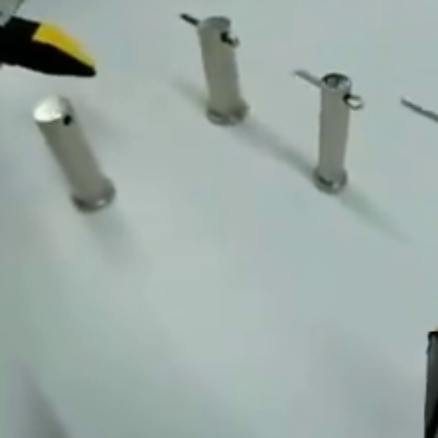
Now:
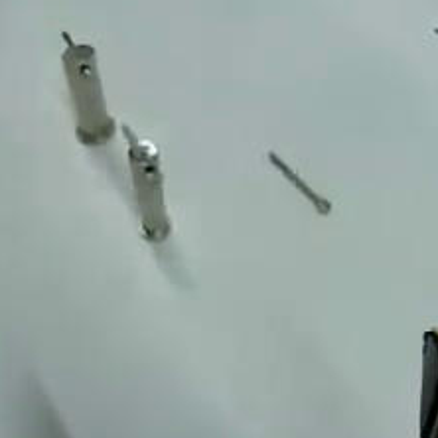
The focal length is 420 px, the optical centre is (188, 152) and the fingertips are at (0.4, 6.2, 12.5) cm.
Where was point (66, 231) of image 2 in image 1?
[237, 204]
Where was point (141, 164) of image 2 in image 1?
[337, 92]
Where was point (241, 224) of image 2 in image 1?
[406, 159]
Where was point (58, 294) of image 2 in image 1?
[254, 266]
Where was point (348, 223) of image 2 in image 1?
out of view
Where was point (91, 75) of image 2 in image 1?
[232, 43]
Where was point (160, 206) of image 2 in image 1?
[340, 153]
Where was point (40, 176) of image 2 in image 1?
[185, 161]
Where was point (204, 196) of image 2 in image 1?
[362, 145]
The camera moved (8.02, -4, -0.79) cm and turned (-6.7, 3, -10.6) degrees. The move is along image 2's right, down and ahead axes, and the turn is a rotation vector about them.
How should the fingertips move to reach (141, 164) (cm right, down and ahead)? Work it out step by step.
In image 1: (337, 92)
Lens distortion: small
Without the rotation = (337, 92) rotated by (6.7, -3, 10.6) degrees = (328, 69)
Disparity in x = 328 − 141 = 187 px
Pixels from centre = 328 − 188 = 140 px
Depth = (focal length × move right − pixels from centre × move ahead) ÷ disparity = (420 × 8.02 − 140 × (-0.79)) ÷ 187 = (3368.4 − (-110.6)) ÷ 187 = 3479 ÷ 187 = 18.6 cm
Right of the camera = (x − centre x) × depth ÷ focal length = (141 − 188) × 18.6 ÷ 420 = -2.1 cm
Down from the camera = (y − centre y) × depth ÷ focal length = (164 − 152) × 18.6 ÷ 420 = 0.5 cm
From the fingertips = (right, down, depth) − fingertips = (-2.1, 0.5, 18.6) − (0.4, 6.2, 12.5) = (-2.5, -5.7, 6.1) cm
Would closing now pinch that exact spot? no
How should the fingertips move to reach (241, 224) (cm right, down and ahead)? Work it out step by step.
In image 1: (406, 159)
Lens distortion: too large to triangulate
Estimated depth ≈ 22.8 cm
Right of the camera ≈ 3.0 cm
Down from the camera ≈ 4.0 cm
From the fingertips = (right, down, depth) − fingertips = (3.0, 4.0, 22.8) − (0.4, 6.2, 12.5) = (2.6, -2.2, 10.3) cm
Would closing now pinch that exact spot? no
